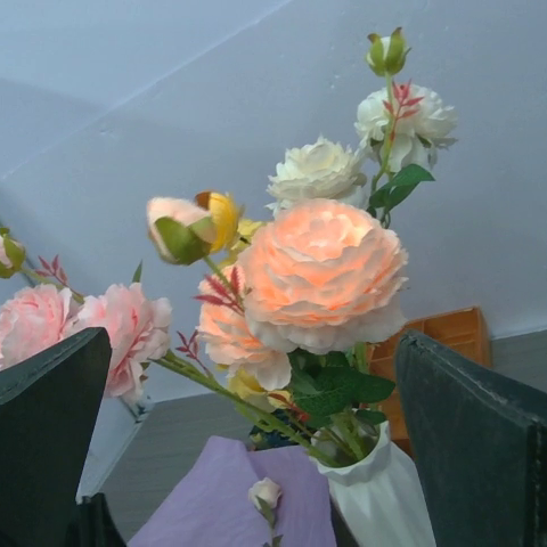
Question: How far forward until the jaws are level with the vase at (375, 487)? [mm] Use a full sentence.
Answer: Only counting the approach direction, the vase at (375, 487) is forward of the fingertip plane by 41 millimeters.

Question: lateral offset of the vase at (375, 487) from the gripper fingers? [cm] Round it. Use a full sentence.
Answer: Centering the tool tip on the vase at (375, 487) calls for a sideways translation of 10 centimeters right.

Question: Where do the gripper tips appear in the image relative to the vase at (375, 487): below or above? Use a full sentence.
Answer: The gripper tips appear above the vase at (375, 487) in the image.

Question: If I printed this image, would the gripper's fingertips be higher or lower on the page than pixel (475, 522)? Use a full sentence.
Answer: The gripper's fingertips are higher in the image.

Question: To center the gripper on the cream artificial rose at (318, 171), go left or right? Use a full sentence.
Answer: To grasp the cream artificial rose at (318, 171), the jaws have to slide right.

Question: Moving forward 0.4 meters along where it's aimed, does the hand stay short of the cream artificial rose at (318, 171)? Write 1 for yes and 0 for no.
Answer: 0

